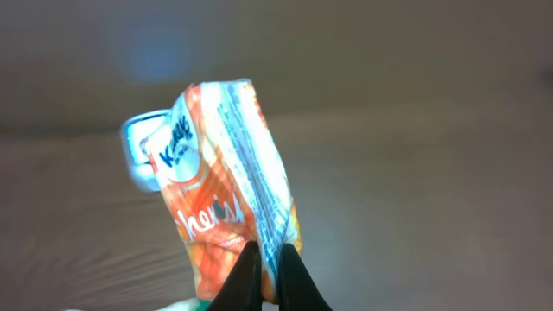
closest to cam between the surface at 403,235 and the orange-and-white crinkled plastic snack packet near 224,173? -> Looking at the surface at 403,235 and the orange-and-white crinkled plastic snack packet near 224,173, what sits nearer the lens is the orange-and-white crinkled plastic snack packet near 224,173.
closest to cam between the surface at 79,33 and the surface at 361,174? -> Looking at the surface at 79,33 and the surface at 361,174, what sits nearer the lens is the surface at 79,33.
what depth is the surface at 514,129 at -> The distance from the camera to the surface at 514,129 is 55.1 cm.
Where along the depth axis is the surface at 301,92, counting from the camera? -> Looking through the camera, the surface at 301,92 is about 52.9 cm away.
